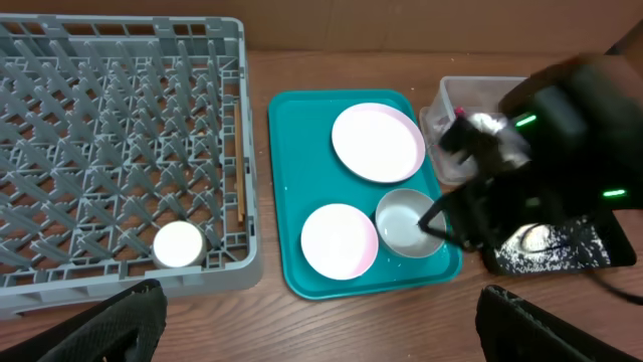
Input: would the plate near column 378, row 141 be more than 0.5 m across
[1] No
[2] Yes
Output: [1]
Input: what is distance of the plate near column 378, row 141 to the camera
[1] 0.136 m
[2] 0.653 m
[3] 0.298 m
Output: [2]
